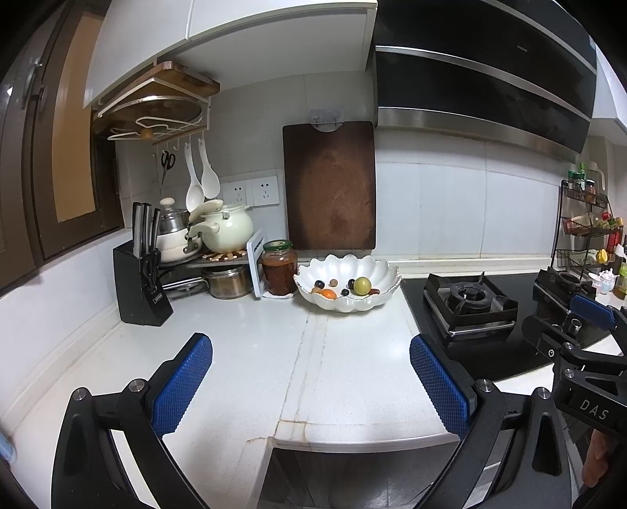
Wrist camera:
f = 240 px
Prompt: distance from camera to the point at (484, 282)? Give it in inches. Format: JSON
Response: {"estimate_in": 22.2}

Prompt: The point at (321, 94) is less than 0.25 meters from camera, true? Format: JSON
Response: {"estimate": false}

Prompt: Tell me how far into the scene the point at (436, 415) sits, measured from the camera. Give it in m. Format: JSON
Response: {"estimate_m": 0.275}

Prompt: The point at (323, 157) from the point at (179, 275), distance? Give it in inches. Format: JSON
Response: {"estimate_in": 23.9}

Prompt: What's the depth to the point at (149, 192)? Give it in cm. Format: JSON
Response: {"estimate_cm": 66.4}

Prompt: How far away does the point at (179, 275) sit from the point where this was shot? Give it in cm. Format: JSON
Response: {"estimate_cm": 74.2}

